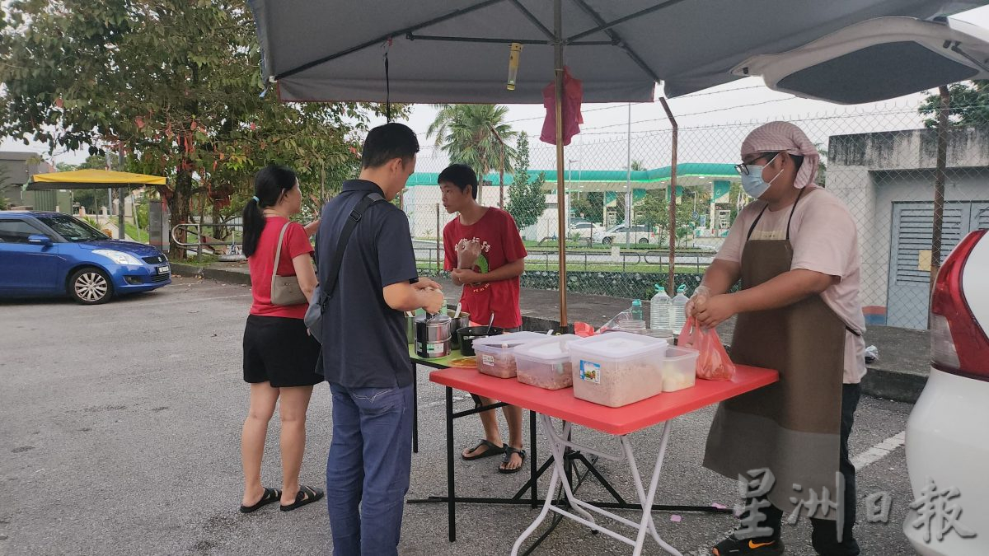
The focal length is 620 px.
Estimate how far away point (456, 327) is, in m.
3.113
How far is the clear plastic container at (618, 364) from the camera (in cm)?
206.6
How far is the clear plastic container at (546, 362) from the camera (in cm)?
230.1
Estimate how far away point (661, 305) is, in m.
3.991
